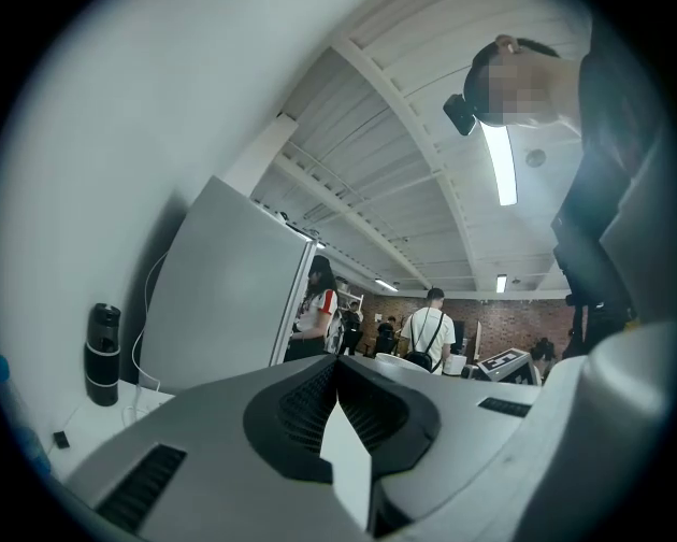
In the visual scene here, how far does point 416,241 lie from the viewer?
300.8cm

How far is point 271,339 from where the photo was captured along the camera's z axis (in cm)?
63.7

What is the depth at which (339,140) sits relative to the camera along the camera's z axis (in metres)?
1.518

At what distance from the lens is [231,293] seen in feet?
1.692

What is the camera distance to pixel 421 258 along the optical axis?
3600 mm

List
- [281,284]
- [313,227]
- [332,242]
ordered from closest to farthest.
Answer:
[281,284], [313,227], [332,242]

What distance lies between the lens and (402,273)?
457.2cm

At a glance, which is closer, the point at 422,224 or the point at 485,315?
the point at 422,224

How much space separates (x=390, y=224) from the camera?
275.9 cm

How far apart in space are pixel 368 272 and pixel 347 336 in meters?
2.338

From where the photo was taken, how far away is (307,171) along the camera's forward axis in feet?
6.742

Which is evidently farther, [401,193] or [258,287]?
[401,193]

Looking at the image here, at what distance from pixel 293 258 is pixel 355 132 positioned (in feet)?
5.226

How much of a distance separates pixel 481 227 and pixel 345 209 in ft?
7.337

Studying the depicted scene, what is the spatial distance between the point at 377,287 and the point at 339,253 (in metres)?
1.680

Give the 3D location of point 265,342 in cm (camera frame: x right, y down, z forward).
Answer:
(-30.4, 30.2, 61.8)

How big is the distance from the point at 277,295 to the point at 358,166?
1886mm

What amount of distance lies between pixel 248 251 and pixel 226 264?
97mm

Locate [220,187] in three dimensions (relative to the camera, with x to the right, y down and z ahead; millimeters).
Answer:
(-410, -291, 455)

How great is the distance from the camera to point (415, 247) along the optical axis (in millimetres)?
3241

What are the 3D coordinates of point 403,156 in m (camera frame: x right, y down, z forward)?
(0.722, -1.269, 1.507)

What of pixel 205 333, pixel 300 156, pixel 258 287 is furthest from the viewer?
pixel 300 156

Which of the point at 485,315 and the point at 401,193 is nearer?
the point at 401,193
